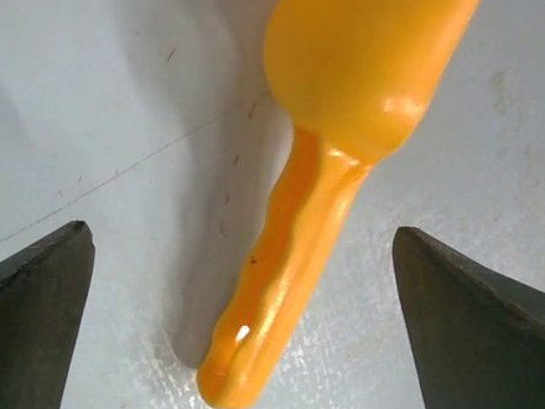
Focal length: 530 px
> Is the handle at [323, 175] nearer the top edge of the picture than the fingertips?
yes
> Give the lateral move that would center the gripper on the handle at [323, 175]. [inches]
right by 1.1 inches
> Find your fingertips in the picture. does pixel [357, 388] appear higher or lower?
lower
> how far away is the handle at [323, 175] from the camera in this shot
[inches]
approx. 7.0 inches
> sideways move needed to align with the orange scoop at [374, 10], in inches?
right by 1.5 inches
